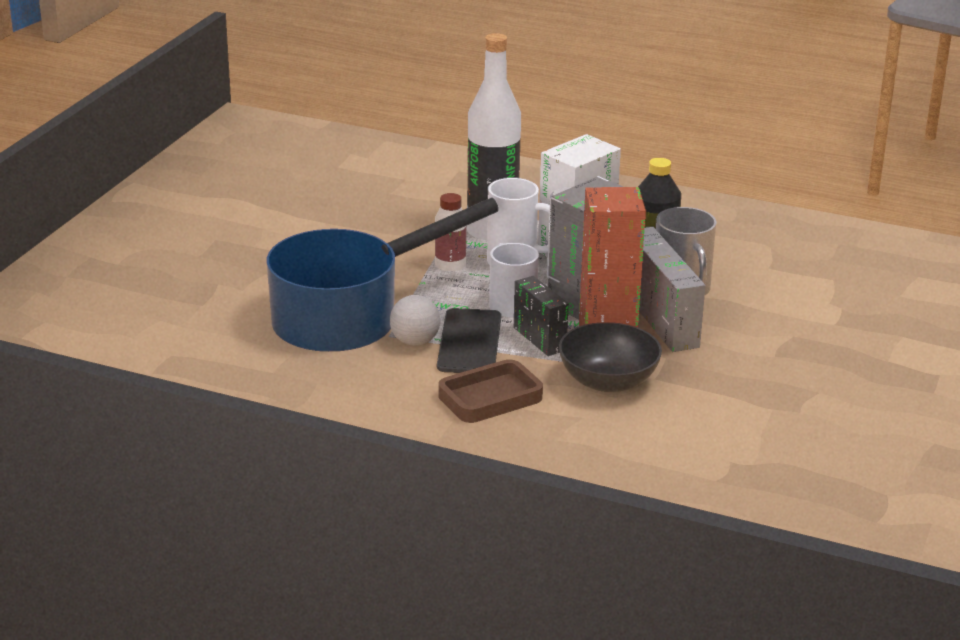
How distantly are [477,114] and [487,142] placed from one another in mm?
42

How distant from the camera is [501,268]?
241.4cm

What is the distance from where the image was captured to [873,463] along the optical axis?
2158mm

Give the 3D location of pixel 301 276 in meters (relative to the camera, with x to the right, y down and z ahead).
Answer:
(-0.245, -0.060, 2.473)

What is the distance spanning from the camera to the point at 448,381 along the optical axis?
2270 mm

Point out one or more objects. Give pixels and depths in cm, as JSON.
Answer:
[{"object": "pot", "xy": [340, 267], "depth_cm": 248.3}, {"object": "bottle", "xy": [452, 241], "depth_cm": 253.3}]

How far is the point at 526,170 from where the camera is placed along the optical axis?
2.85 m

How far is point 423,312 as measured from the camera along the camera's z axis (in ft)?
7.68

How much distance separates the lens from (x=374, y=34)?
510.8 cm

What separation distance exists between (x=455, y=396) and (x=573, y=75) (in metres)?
2.75

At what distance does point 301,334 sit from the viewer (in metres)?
2.36

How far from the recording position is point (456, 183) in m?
2.80

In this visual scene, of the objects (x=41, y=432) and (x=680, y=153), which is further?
(x=680, y=153)

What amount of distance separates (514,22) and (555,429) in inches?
124.19

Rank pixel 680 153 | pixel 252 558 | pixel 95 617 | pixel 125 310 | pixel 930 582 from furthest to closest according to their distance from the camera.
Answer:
pixel 680 153 > pixel 125 310 > pixel 95 617 > pixel 252 558 > pixel 930 582

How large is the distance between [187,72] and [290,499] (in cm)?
125.2

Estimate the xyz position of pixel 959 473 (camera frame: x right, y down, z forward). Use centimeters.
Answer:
(57.0, 18.3, 214.2)

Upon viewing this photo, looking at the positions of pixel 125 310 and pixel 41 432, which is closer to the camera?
pixel 41 432
